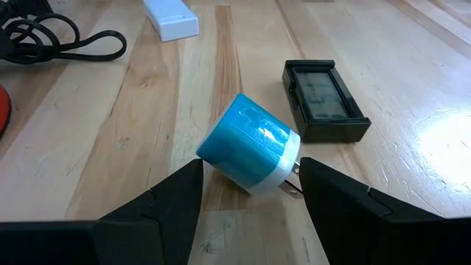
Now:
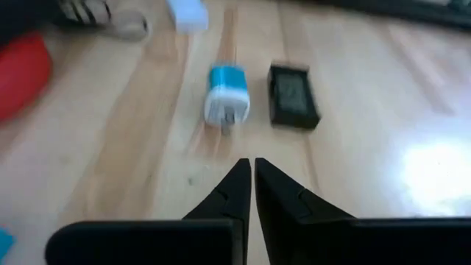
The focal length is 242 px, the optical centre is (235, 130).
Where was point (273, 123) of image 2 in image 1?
[304, 141]
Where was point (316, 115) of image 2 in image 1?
[363, 121]
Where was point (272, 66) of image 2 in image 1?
[288, 65]
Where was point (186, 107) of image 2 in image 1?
[187, 136]
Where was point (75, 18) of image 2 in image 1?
[35, 45]
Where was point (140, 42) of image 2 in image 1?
[120, 61]
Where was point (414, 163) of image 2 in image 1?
out of view
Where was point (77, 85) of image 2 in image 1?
[42, 128]
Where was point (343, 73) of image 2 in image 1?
[372, 61]
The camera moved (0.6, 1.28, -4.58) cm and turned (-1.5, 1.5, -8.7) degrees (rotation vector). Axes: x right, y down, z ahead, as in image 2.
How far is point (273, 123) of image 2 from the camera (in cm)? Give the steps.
Match in image 1: (304, 141)
Lens distortion: small
With the camera's turn undone = (304, 141) rotated by (1.5, -1.5, 8.7) degrees = (295, 144)
Parallax in x = 295 - 273 = 22 px
Pixels from centre = 295 - 235 = 60 px
Depth = (focal length * move right - pixels from centre * move ahead) / parallax = (242 * 0.6 - 60 * (-4.58)) / 22 = (145.2 - (-274.8)) / 22 = 420 / 22 = 19.1 cm
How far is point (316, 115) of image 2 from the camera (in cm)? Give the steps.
Match in image 1: (363, 121)
Lens distortion: small
With the camera's turn undone = (363, 121) rotated by (1.5, -1.5, 8.7) degrees = (355, 134)
Parallax in x = 355 - 316 = 39 px
Pixels from centre = 355 - 235 = 120 px
Depth = (focal length * move right - pixels from centre * move ahead) / parallax = (242 * 0.6 - 120 * (-4.58)) / 39 = (145.2 - (-549.6)) / 39 = 694.8 / 39 = 17.8 cm
